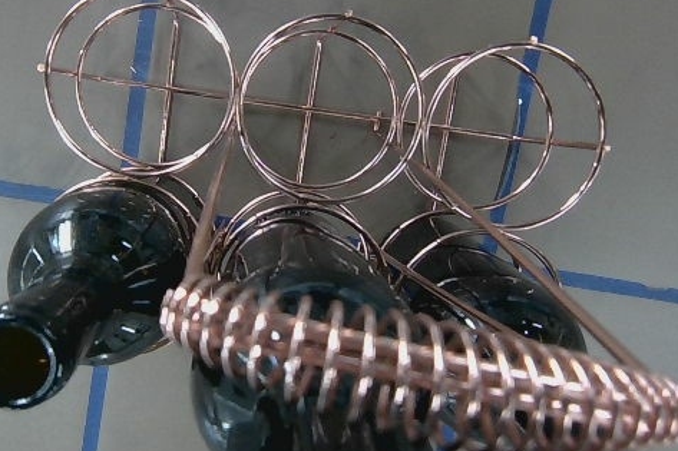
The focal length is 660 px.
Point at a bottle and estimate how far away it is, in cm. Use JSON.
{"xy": [95, 262], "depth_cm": 22.9}
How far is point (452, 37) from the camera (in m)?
0.405
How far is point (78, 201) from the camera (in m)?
0.266
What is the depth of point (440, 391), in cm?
10.3
